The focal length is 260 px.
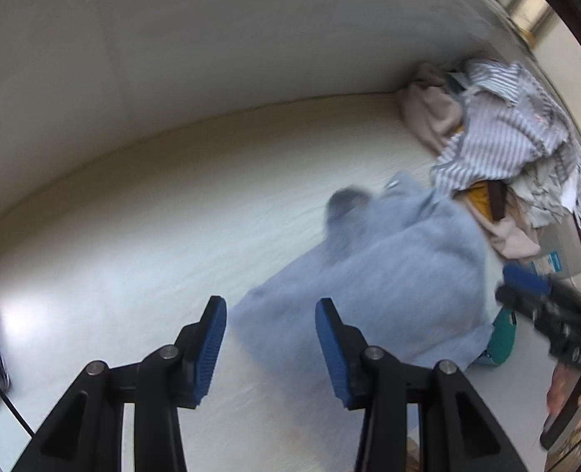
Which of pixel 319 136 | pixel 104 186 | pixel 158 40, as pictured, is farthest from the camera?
pixel 319 136

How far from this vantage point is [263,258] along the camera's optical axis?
22.4cm

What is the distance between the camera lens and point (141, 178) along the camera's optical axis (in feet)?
0.709

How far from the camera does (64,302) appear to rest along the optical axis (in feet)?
0.525

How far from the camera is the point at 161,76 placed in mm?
173

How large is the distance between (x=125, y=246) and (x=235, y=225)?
10.5 centimetres

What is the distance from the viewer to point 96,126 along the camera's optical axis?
17.6cm

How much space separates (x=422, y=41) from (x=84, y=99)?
420 millimetres

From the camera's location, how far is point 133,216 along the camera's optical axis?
0.669 feet

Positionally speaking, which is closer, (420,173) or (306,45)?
(306,45)

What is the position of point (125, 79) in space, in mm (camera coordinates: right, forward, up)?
(-138, 152, 135)

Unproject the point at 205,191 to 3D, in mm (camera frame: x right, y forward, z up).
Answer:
(-80, 230, 42)

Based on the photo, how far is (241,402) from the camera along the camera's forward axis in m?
0.180

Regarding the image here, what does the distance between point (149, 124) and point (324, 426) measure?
0.346 m

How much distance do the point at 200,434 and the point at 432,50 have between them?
1.867 feet

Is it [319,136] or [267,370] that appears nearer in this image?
[267,370]

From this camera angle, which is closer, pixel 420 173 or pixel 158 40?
pixel 158 40

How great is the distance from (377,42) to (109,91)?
11.98 inches

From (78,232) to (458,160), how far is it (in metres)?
0.484

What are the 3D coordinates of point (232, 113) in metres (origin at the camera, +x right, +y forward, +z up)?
(-0.066, 0.266, 0.143)

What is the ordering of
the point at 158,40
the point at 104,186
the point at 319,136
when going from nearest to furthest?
1. the point at 158,40
2. the point at 104,186
3. the point at 319,136

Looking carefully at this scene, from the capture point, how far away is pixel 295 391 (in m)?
0.189

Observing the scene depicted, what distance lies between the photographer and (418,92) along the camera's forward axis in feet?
1.028
